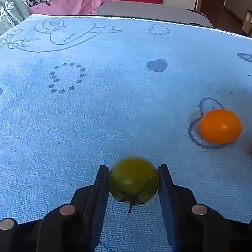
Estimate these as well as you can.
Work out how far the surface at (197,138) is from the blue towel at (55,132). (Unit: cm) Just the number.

14.2

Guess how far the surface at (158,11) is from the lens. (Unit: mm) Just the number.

1679

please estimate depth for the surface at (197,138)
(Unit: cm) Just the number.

20.1

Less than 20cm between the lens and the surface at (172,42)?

No.

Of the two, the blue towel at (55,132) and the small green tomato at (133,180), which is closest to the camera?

small green tomato

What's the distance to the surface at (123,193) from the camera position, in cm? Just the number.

11.0

